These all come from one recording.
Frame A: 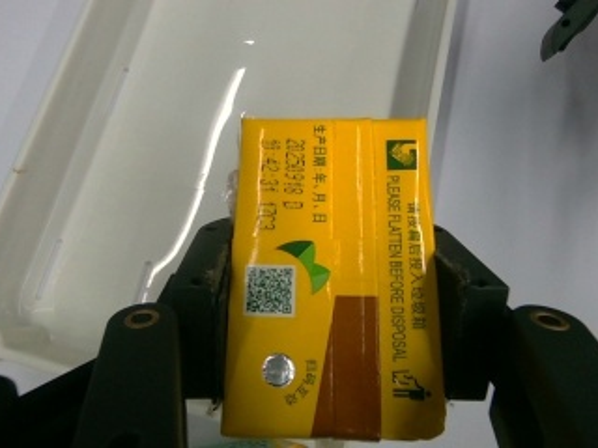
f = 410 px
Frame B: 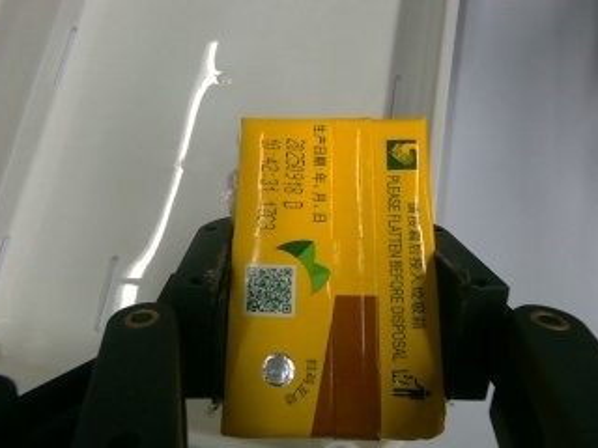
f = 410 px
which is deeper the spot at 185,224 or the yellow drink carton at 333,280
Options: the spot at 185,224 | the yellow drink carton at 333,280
the spot at 185,224
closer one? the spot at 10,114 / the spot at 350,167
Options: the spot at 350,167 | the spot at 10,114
the spot at 350,167
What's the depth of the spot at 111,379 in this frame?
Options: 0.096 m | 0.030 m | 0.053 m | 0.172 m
0.053 m
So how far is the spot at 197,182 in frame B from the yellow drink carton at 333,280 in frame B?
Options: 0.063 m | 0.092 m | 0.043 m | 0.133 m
0.133 m
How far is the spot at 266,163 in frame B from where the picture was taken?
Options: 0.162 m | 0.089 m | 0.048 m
0.089 m
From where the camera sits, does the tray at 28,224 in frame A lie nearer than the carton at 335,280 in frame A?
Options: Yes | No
No
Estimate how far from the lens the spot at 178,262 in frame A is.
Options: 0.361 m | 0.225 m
0.225 m
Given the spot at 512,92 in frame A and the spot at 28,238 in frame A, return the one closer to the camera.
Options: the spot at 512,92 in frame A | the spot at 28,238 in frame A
the spot at 28,238 in frame A
